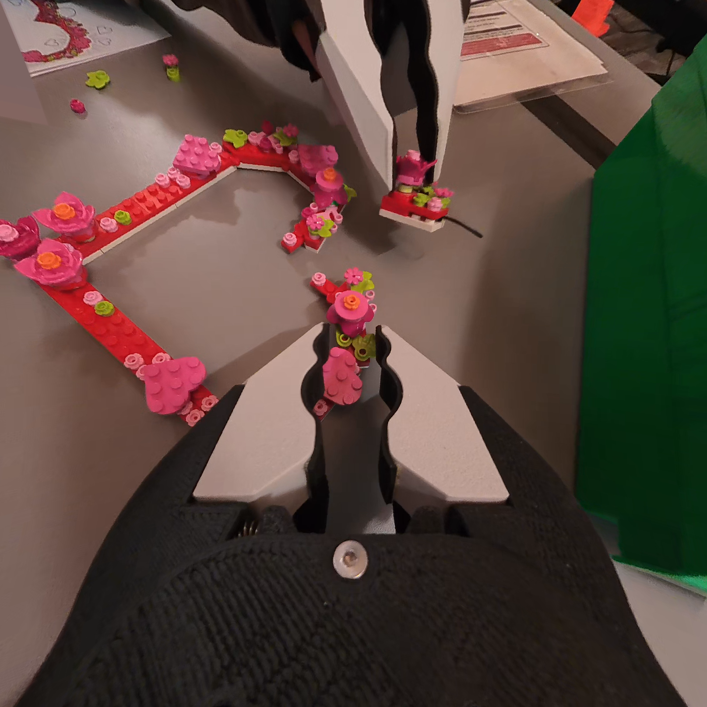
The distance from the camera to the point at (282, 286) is 17 cm.
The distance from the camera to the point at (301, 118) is 22 cm.
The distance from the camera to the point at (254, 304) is 17 cm.
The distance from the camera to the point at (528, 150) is 25 cm.
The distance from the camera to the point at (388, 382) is 10 cm.
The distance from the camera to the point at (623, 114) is 29 cm.
